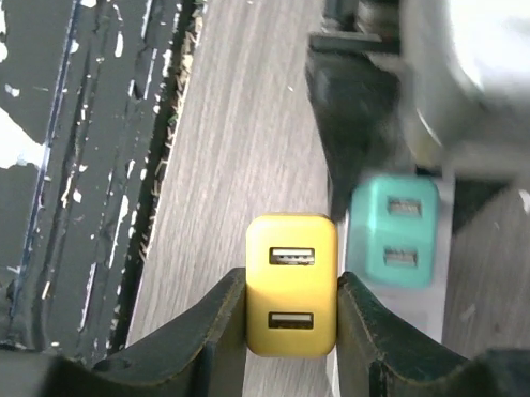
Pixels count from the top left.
[request] In the robot's view, is the teal plug narrower than 6 cm?
[reply] Yes
[request] which way should the teal plug move sideways to be horizontally centered in the image? one word please.
[reply] Left
